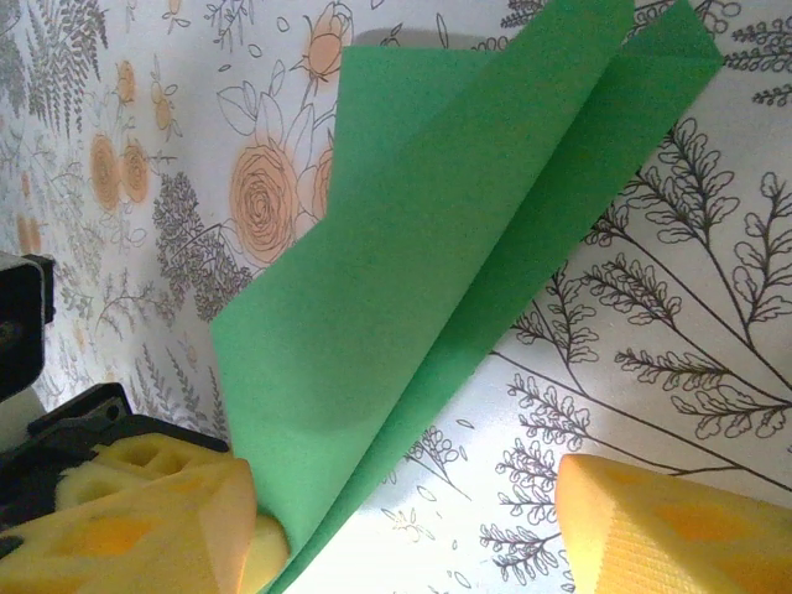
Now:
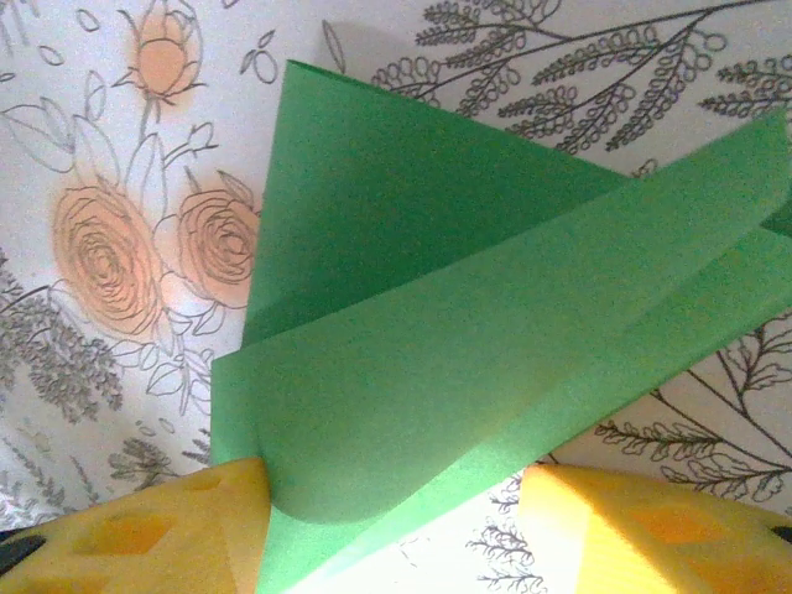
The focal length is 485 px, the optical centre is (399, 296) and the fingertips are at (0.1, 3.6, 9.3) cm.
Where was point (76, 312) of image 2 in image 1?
[234, 245]
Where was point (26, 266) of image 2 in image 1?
[209, 208]
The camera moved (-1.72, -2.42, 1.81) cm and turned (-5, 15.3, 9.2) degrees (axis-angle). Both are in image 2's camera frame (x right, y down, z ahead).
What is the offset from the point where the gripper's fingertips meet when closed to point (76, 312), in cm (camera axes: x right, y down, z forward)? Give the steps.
In image 1: (234, 245)
Lens distortion: small
With the camera's turn undone = (234, 245) rotated by (5, -15.3, -9.2) degrees = (57, 234)
Shift in y = 234 - 312 = -78 px
Pixels from centre = 234 - 296 = -62 px
Depth = (focal length · move down - pixels from centre · move ahead) / shift = (485 · (-2.42) - (-62) · 1.81) / (-78) = (-1173.7 - (-112.22)) / (-78) = -1061.48 / (-78) = 13.6 cm
Right of the camera ≈ -9.2 cm
Down from the camera ≈ 0.5 cm
From the fingertips = (right, down, depth) - fingertips = (-9.2, 0.5, 13.6) - (0.1, 3.6, 9.3) = (-9.3, -3.1, 4.3) cm
Between the fingers? no
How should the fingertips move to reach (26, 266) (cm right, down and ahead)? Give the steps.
In image 1: (209, 208)
Lens distortion: small
With the camera's turn undone = (209, 208) rotated by (5, -15.3, -9.2) degrees = (13, 194)
Shift in y = 194 - 266 = -72 px
Pixels from centre = 194 - 296 = -102 px
Depth = (focal length · move down - pixels from centre · move ahead) / shift = (485 · (-2.42) - (-102) · 1.81) / (-72) = (-1173.7 - (-184.62)) / (-72) = -989.08 / (-72) = 13.7 cm
Right of the camera ≈ -10.7 cm
Down from the camera ≈ -0.9 cm
From the fingertips = (right, down, depth) - fingertips = (-10.7, -0.9, 13.7) - (0.1, 3.6, 9.3) = (-10.8, -4.5, 4.4) cm
Between the fingers? no
